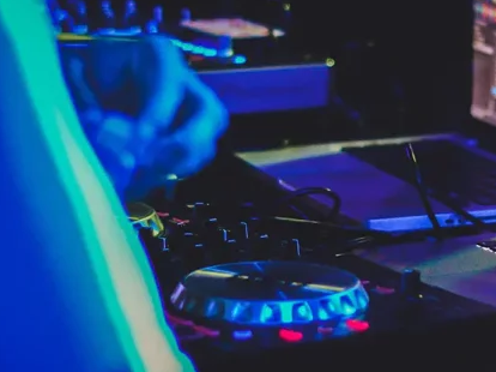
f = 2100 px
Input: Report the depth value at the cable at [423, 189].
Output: Close to 1.56 metres.
